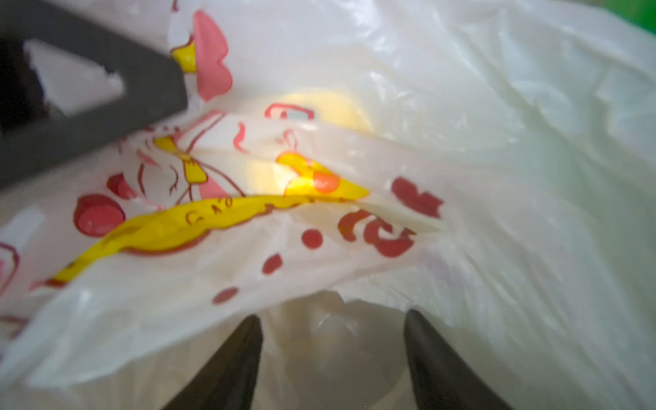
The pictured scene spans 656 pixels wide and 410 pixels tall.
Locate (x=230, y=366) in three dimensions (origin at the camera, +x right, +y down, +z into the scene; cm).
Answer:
(-2.9, 4.5, 6.8)

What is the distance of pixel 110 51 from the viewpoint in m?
0.06

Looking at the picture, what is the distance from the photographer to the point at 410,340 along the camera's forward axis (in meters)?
0.08

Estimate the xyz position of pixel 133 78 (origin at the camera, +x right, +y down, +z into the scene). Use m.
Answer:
(-0.058, -0.034, 0.068)

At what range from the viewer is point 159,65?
7.1 cm

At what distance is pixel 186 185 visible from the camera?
14.2 centimetres

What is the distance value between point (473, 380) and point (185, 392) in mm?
73

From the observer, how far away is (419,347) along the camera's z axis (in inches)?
3.03

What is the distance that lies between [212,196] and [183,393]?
10.2 centimetres

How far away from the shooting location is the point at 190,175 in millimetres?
142

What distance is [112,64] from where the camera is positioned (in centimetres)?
6.5

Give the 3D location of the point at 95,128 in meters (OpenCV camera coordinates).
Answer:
(-0.067, -0.020, 0.066)

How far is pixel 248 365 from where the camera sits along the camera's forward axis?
7.8cm

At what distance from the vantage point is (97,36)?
61mm
